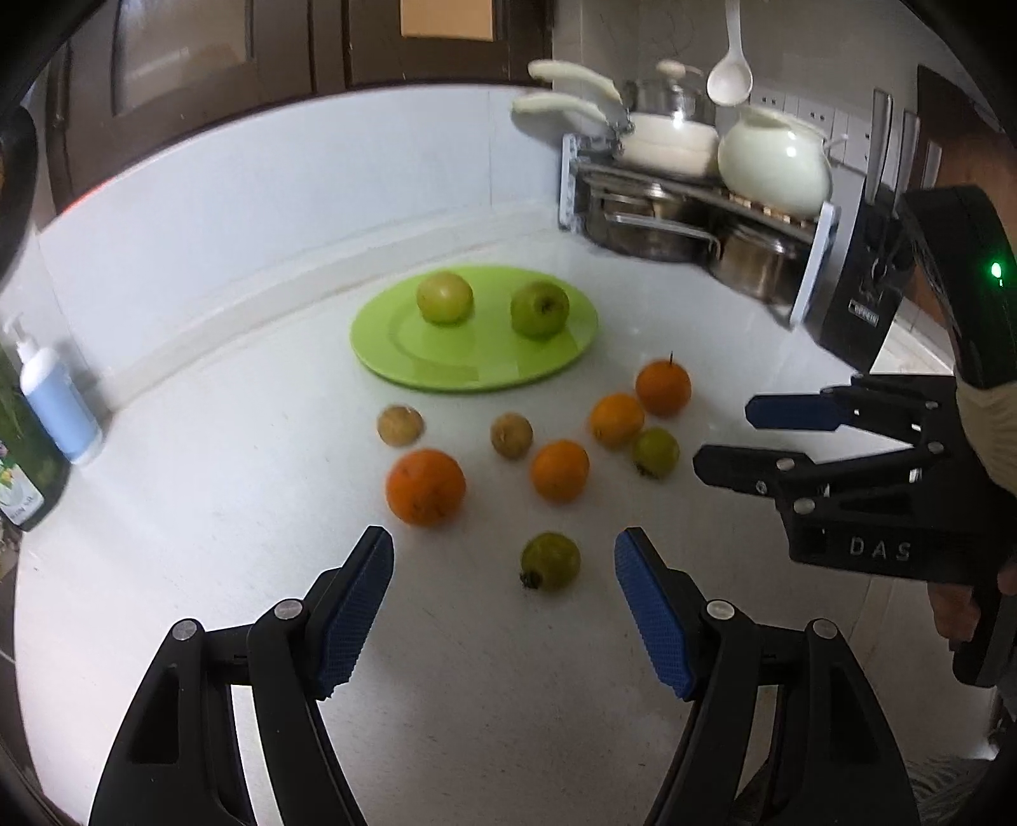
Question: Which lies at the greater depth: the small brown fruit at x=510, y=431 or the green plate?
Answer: It would be the green plate.

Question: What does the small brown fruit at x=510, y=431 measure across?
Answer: Approximately 2.6 centimeters.

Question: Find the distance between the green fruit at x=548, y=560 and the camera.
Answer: The camera is 17.0 centimeters from the green fruit at x=548, y=560.

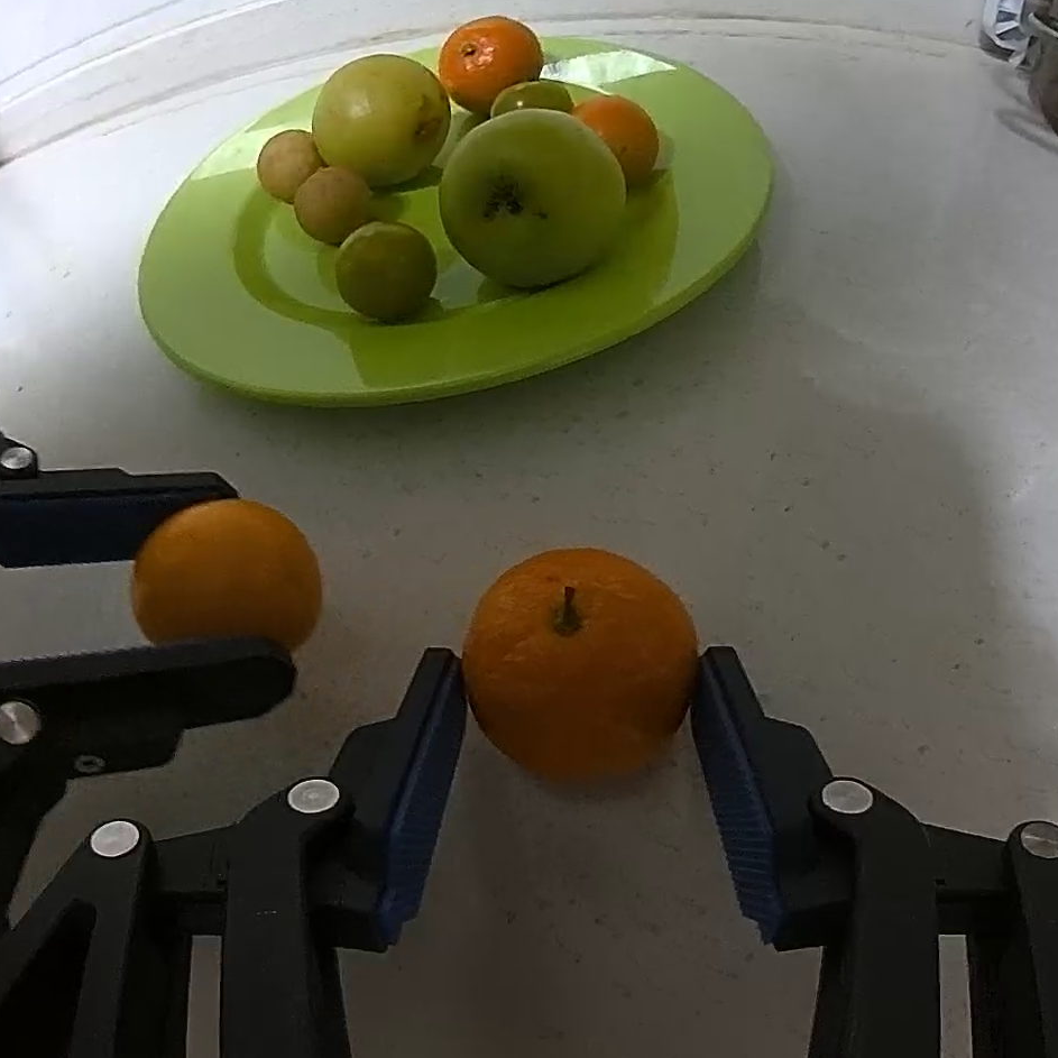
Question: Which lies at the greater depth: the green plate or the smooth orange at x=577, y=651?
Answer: It would be the green plate.

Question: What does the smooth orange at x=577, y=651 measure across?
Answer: Approximately 3.8 centimeters.

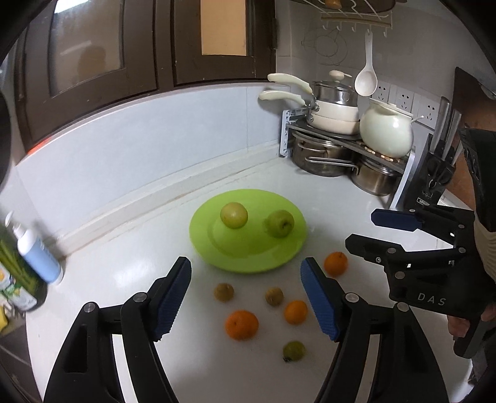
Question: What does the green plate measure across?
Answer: Approximately 21.9 centimeters.

